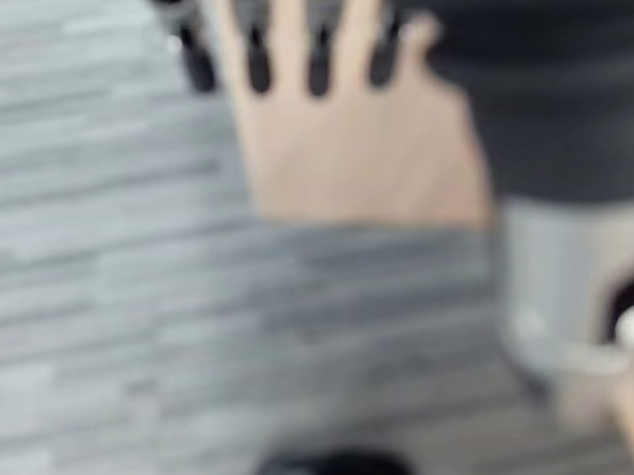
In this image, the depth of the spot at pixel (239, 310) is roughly 56.6 centimeters.
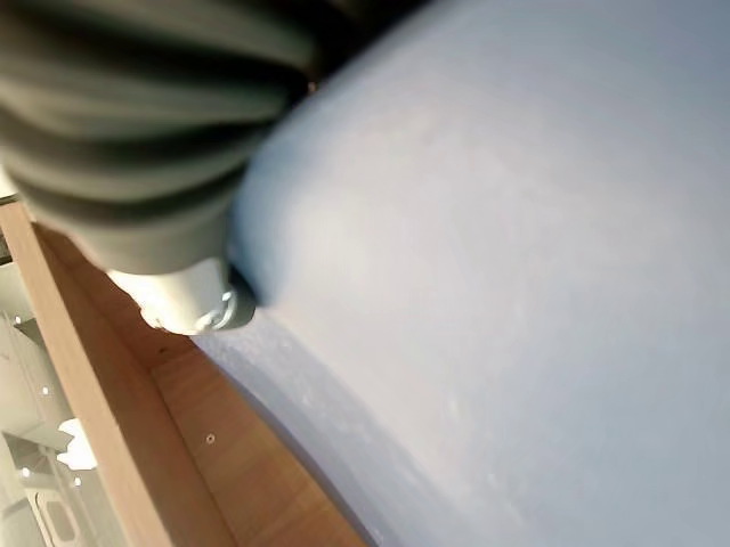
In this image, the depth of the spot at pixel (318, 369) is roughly 10.2 centimeters.
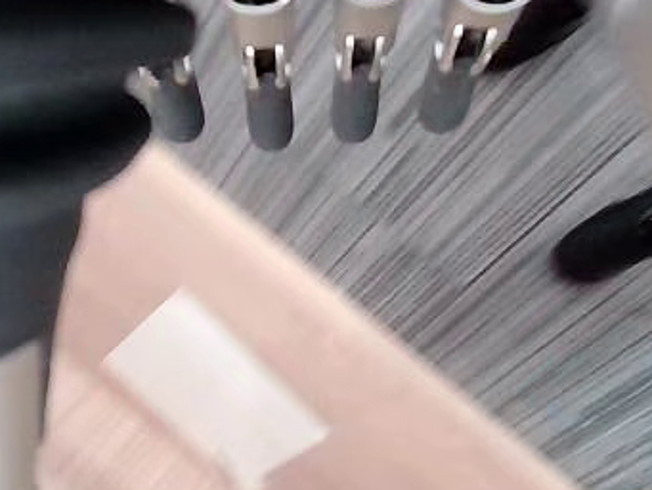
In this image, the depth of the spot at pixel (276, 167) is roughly 68.3 centimeters.
